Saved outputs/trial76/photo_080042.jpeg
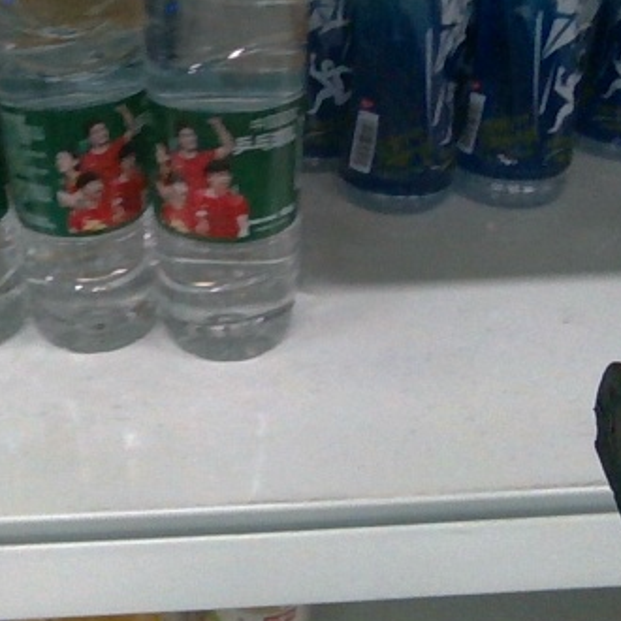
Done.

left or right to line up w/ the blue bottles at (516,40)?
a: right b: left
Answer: a: right
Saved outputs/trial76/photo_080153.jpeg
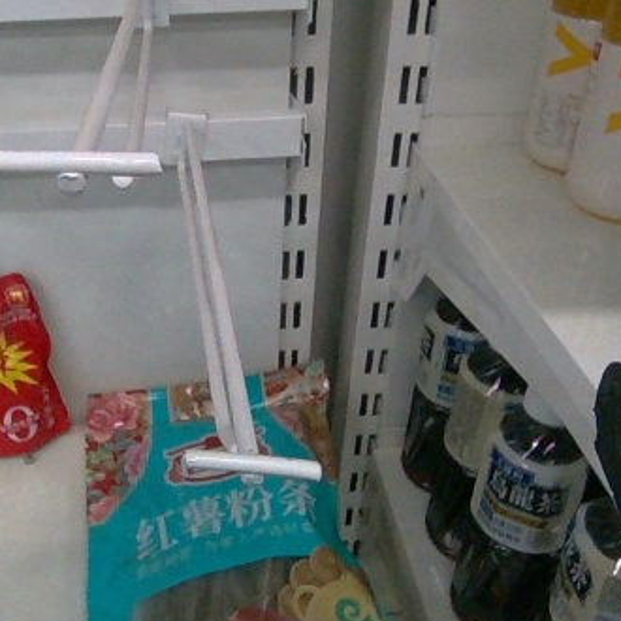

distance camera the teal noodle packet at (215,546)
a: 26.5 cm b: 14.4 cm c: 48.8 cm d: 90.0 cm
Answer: c: 48.8 cm
